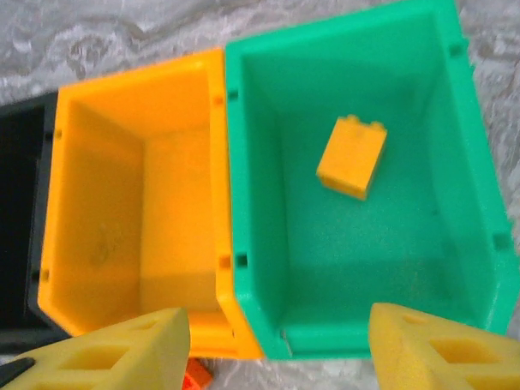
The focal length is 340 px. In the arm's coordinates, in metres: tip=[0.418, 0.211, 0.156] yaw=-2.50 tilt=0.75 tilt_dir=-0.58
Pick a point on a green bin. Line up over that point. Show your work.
Green bin: pixel (463, 159)
Where the gripper would land: (340, 297)
Gap right in the picture ~ 0.067 m
Gap up in the picture ~ 0.063 m
Picture right, in the arm's axes = (cos(yaw), sin(yaw)) = (cos(-2.50), sin(-2.50)) = (-0.801, -0.598)
Picture up, in the arm's axes = (-sin(yaw), cos(yaw)) = (0.598, -0.801)
Move = gap right * picture right + gap up * picture up = 0.067 * (-0.801, -0.598) + 0.063 * (0.598, -0.801) = (-0.016, -0.091) m
New position = tip + move = (0.418, 0.211) + (-0.016, -0.091) = (0.402, 0.120) m
Length of the move = sqrt((-0.016)**2 + (-0.091)**2) = 0.092 m
Lined up to begin with (within 0.02 m)? 0.092 >= 0.02, so no
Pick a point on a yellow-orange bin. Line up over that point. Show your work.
Yellow-orange bin: pixel (137, 203)
Where the gripper would land: (340, 297)
Gap right in the picture ~ -0.155 m
Gap up in the picture ~ 0.073 m
Picture right, in the arm's axes = (cos(yaw), sin(yaw)) = (cos(-2.50), sin(-2.50)) = (-0.801, -0.598)
Picture up, in the arm's axes = (-sin(yaw), cos(yaw)) = (0.598, -0.801)
Move = gap right * picture right + gap up * picture up = -0.155 * (-0.801, -0.598) + 0.073 * (0.598, -0.801) = (0.168, 0.034) m
New position = tip + move = (0.418, 0.211) + (0.168, 0.034) = (0.586, 0.245) m
Length of the move = sqrt(0.168**2 + 0.034**2) = 0.171 m
Lined up to begin with (within 0.02 m)? 0.171 >= 0.02, so no
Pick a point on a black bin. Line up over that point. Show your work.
Black bin: pixel (21, 203)
Where the gripper would land: (340, 297)
Gap right in the picture ~ -0.276 m
Gap up in the picture ~ 0.081 m
Picture right, in the arm's axes = (cos(yaw), sin(yaw)) = (cos(-2.50), sin(-2.50)) = (-0.801, -0.598)
Picture up, in the arm's axes = (-sin(yaw), cos(yaw)) = (0.598, -0.801)
Move = gap right * picture right + gap up * picture up = -0.276 * (-0.801, -0.598) + 0.081 * (0.598, -0.801) = (0.270, 0.100) m
New position = tip + move = (0.418, 0.211) + (0.270, 0.100) = (0.688, 0.311) m
Length of the move = sqrt(0.270**2 + 0.100**2) = 0.288 m
Lined up to begin with (within 0.02 m)? 0.288 >= 0.02, so no
